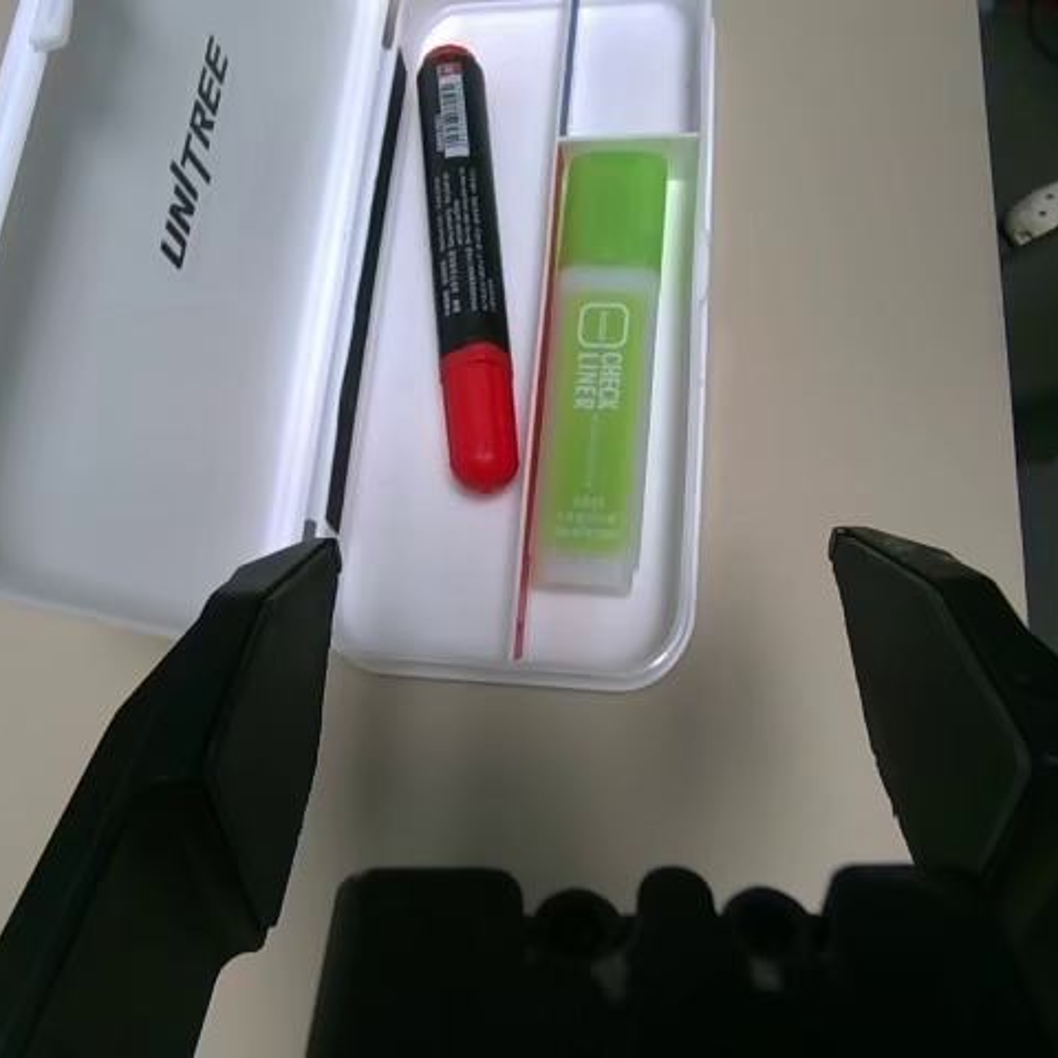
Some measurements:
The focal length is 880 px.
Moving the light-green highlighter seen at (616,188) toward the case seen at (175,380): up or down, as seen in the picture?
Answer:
down
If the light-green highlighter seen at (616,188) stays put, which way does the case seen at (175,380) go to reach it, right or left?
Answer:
right
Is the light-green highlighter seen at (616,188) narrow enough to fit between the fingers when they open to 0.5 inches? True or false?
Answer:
false
